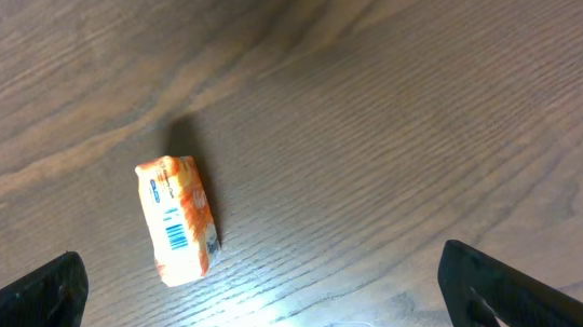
Need to know how long the small orange tissue pack is before moving on.
a. 44 millimeters
b. 26 millimeters
c. 127 millimeters
d. 74 millimeters
d
Quick one: depth of the small orange tissue pack?
a. 104 millimeters
b. 53 millimeters
c. 403 millimeters
d. 205 millimeters
d
